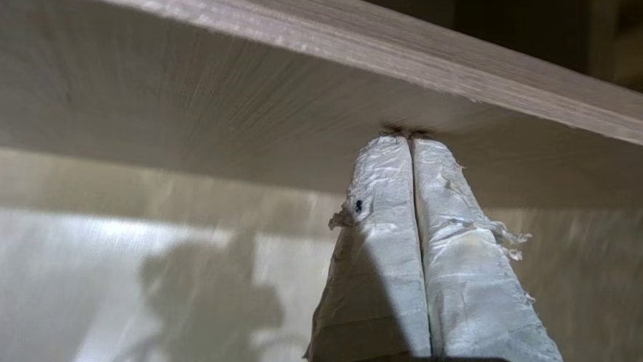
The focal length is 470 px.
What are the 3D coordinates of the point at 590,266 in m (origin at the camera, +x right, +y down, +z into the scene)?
(0.188, 0.060, 0.311)

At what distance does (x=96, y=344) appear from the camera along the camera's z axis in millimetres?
461

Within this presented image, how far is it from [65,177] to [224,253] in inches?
6.52

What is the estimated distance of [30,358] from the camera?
443 millimetres

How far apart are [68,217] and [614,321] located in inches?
18.33

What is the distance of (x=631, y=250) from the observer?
0.28 m

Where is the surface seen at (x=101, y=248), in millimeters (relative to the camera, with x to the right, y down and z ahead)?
(-209, 64, 470)

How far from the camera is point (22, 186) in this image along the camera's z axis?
45.4 cm

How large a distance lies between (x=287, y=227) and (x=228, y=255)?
7.0 cm

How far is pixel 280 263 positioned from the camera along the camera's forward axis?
52.7cm

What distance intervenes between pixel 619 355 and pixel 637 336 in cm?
1.8

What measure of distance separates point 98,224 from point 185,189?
8.5 centimetres

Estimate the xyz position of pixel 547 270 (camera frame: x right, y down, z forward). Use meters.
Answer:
(0.175, 0.069, 0.348)

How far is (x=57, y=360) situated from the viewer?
0.45 m

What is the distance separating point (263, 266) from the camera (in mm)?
520

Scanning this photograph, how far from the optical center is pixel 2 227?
446mm

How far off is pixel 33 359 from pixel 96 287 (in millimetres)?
76

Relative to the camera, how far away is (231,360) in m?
0.50
